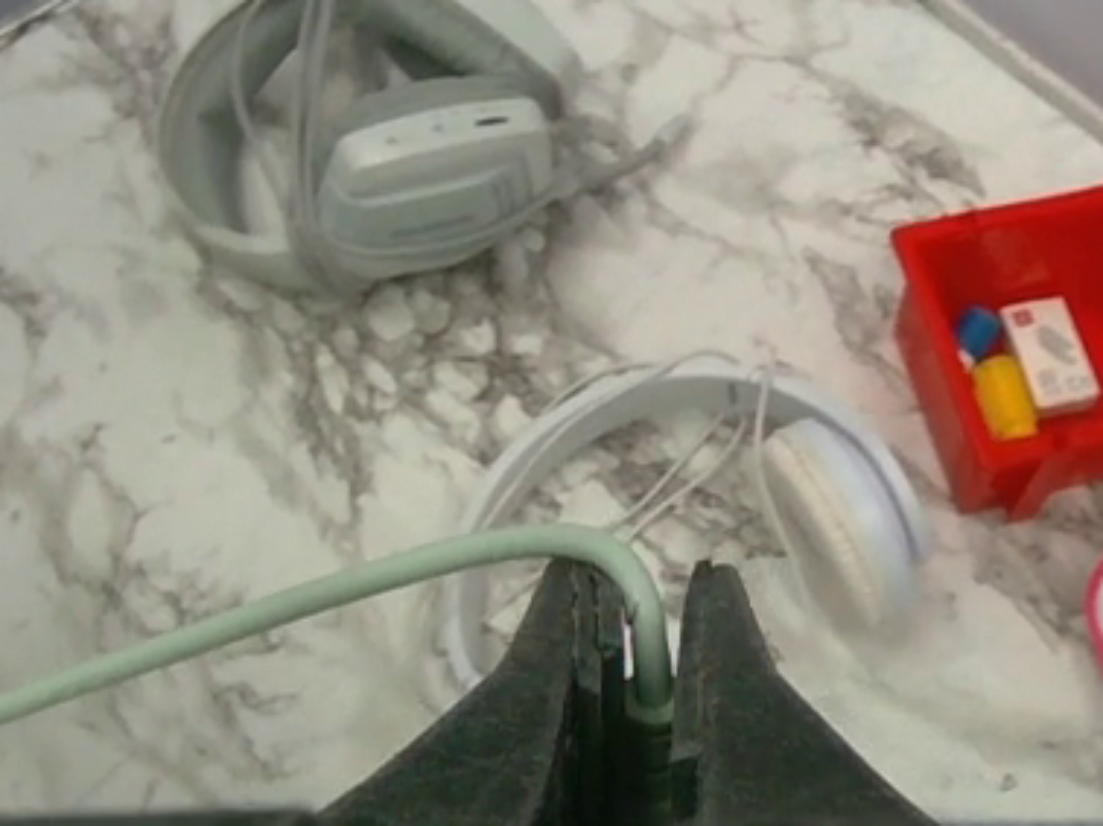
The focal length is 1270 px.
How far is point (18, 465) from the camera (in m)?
0.589
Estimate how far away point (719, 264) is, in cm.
63.9
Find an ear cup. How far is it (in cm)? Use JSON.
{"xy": [853, 553], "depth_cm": 49.8}
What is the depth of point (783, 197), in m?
0.658
